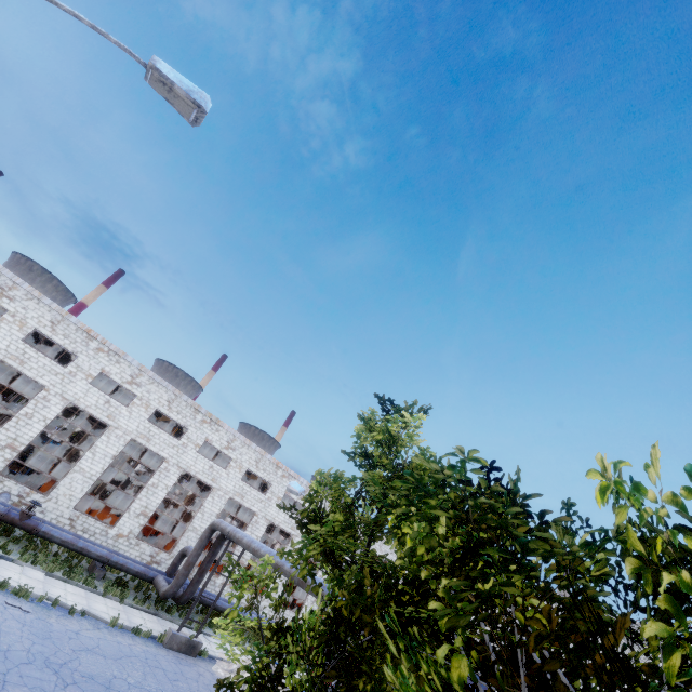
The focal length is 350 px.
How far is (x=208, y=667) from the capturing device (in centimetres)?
1619

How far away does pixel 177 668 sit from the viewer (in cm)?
1455

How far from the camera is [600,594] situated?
2.85m

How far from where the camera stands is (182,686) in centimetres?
1345

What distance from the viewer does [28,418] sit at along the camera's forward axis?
21.4 metres

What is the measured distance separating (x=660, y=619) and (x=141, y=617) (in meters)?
21.8

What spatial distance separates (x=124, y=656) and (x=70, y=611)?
2.96m

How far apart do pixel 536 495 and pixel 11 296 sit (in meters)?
29.6

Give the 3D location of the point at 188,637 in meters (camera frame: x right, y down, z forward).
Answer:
(-7.46, 13.82, 16.41)

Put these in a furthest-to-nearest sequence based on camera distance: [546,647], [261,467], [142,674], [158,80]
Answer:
[261,467] > [142,674] > [158,80] > [546,647]

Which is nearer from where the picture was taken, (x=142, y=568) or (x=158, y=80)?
(x=158, y=80)

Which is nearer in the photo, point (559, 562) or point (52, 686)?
point (559, 562)

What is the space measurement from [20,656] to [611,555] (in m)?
15.8

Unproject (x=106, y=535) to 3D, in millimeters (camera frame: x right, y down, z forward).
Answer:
(-15909, 12605, 22984)

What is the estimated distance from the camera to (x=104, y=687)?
10930 millimetres

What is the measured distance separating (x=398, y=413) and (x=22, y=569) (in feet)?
62.8

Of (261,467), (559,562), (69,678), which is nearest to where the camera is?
(559,562)

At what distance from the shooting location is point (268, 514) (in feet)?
99.4

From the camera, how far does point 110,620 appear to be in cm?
1502

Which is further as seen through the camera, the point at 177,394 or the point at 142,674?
the point at 177,394

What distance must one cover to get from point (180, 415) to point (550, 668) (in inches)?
1116

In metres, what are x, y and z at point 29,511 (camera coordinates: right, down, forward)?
(-16.28, 8.54, 17.81)

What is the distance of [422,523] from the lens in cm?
406
